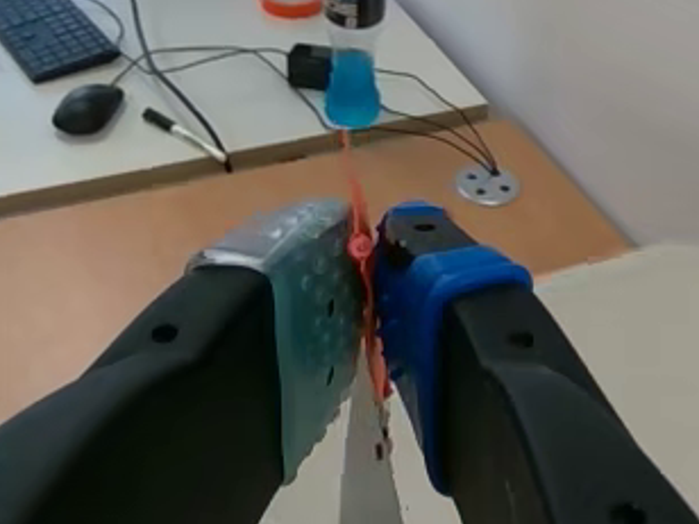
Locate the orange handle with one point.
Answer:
(361, 243)

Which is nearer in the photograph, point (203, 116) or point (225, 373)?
point (225, 373)

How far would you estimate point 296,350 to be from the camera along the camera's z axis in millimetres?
112

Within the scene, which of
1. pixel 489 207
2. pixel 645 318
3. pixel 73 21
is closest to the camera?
pixel 645 318

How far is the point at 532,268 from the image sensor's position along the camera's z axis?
90.4 cm

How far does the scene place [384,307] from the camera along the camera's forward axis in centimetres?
12.3

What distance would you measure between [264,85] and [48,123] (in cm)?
25.9

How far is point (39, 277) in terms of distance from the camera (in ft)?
2.94

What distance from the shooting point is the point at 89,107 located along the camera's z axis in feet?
3.49

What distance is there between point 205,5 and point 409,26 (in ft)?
0.97

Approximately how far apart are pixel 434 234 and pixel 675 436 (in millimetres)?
426

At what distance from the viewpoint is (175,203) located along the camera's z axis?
3.226 feet

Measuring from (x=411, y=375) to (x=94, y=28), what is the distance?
1200mm

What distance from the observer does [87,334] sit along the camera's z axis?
0.84 m

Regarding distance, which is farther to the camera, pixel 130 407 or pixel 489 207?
pixel 489 207

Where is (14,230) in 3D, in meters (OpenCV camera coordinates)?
(-0.339, -0.034, 0.950)

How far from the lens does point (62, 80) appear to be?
3.760ft

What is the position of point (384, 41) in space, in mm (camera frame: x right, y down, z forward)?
(50, -308, 1231)
